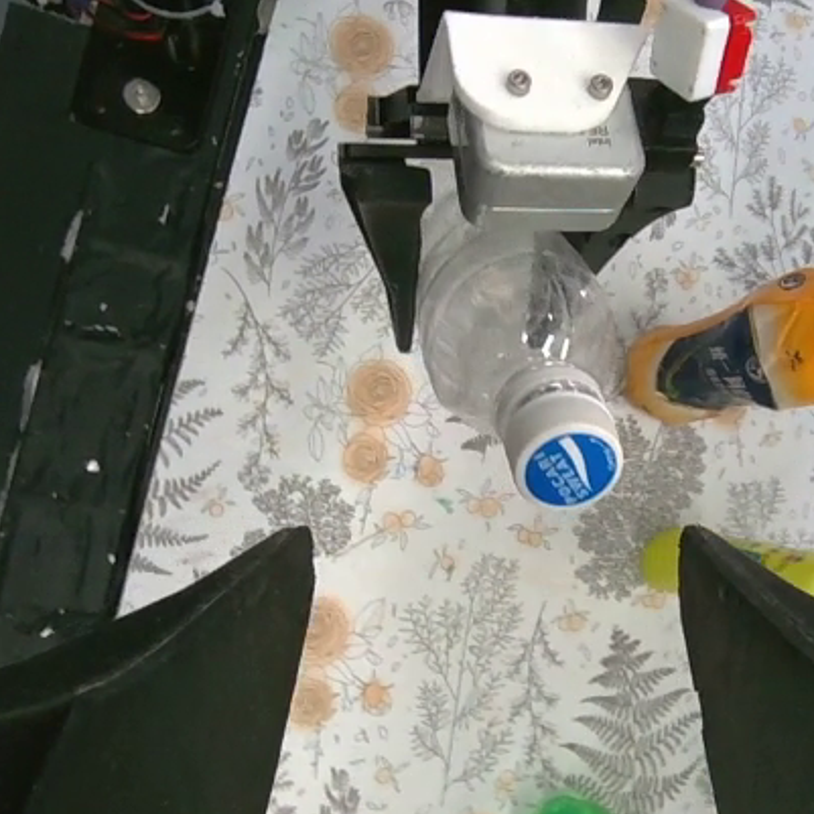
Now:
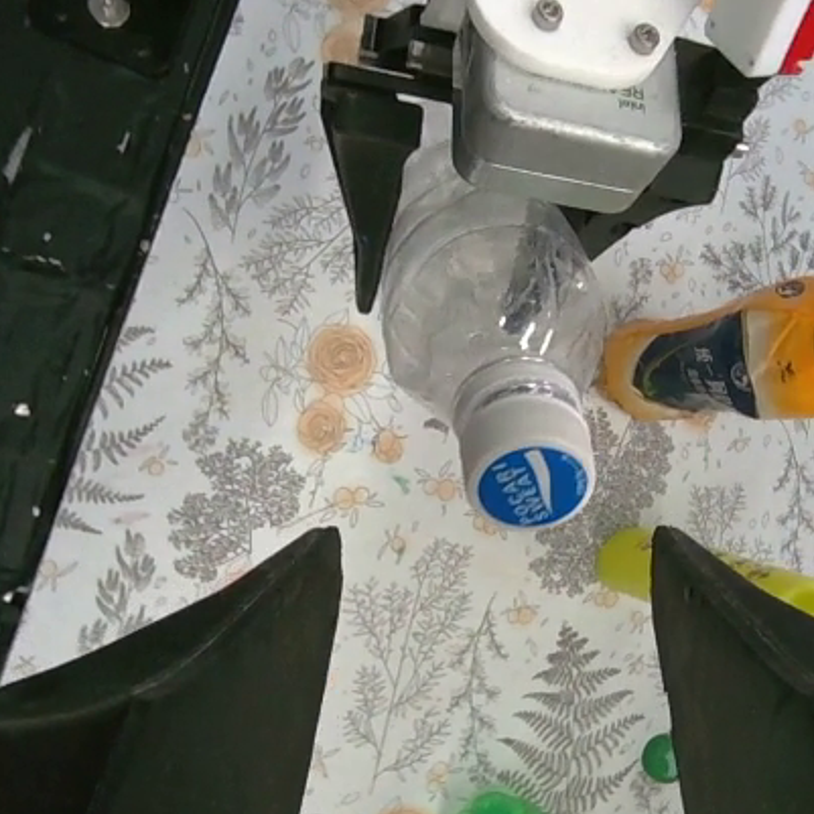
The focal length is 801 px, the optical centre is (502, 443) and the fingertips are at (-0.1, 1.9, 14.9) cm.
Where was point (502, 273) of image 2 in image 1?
[519, 296]
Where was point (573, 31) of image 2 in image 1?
[541, 92]
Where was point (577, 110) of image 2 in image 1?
[555, 154]
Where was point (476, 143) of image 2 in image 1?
[477, 193]
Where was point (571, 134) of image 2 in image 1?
[553, 174]
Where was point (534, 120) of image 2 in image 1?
[521, 168]
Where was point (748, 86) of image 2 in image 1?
[692, 108]
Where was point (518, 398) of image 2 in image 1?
[547, 397]
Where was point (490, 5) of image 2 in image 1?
[471, 84]
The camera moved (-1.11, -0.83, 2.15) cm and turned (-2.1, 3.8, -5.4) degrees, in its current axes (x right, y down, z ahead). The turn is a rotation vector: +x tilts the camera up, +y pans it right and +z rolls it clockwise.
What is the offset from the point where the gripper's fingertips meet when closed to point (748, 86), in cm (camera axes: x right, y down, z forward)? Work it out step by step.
Match in image 1: (692, 108)
Lens distortion: small
Without the rotation = (692, 108) rotated by (2.1, -3.8, 5.4) degrees = (671, 95)
Shift in x = 671 − 748 = -77 px
Pixels from centre = 671 − 502 = 169 px
Depth = (focal length × move right − pixels from centre × move ahead) / shift = (801 × (-1.11) − 169 × 2.15) / (-77) = (-889.11 − 363.35) / (-77) = -1252.46 / (-77) = 16.3 cm
Right of the camera = (x − centre x) × depth / focal length = (748 − 502) × 16.3 / 801 = 5.0 cm
Down from the camera = (y − centre y) × depth / focal length = (86 − 443) × 16.3 / 801 = -7.3 cm
Offset = (right, down, depth) − fingertips = (5.0, -7.3, 16.3) − (-0.1, 1.9, 14.9) = (5.1, -9.2, 1.4) cm
Between the fingers? no
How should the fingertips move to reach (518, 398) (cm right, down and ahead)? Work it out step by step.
Match in image 1: (547, 397)
Lens distortion: small
Without the rotation = (547, 397) rotated by (2.1, -3.8, 5.4) degrees = (499, 370)
Shift in y = 370 − 398 = -28 px
Pixels from centre = 370 − 443 = -73 px
Depth = (focal length × move down − pixels from centre × move ahead) / shift = (801 × (-0.83) − (-73) × 2.15) / (-28) = (-664.83 − (-156.95)) / (-28) = -507.88 / (-28) = 18.1 cm
Right of the camera = (x − centre x) × depth / focal length = (518 − 502) × 18.1 / 801 = 0.4 cm
Down from the camera = (y − centre y) × depth / focal length = (398 − 443) × 18.1 / 801 = -1.0 cm
Offset = (right, down, depth) − fingertips = (0.4, -1.0, 18.1) − (-0.1, 1.9, 14.9) = (0.5, -2.9, 3.2) cm
Between the fingers? no
